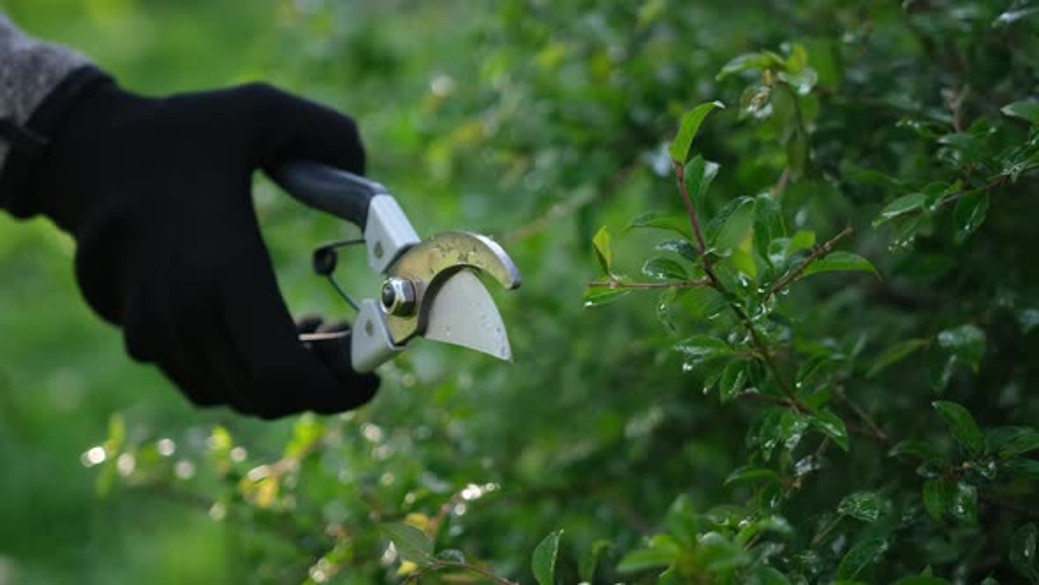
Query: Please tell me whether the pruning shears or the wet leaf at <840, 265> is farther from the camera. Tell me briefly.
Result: That's the pruning shears.
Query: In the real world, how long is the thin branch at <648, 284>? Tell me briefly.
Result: Best guess, 42mm.
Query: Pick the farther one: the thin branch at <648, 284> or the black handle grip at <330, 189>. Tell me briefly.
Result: Probably the black handle grip.
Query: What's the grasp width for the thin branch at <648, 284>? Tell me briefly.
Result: I'd put it at 2mm.
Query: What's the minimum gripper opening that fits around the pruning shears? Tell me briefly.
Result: About 63mm across.
